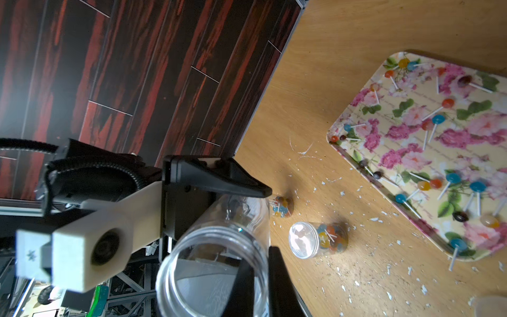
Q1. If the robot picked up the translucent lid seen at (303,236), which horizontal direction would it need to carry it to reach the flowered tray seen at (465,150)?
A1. right

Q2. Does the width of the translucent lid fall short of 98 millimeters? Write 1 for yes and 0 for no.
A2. 1

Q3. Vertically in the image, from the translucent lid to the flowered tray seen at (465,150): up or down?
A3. up

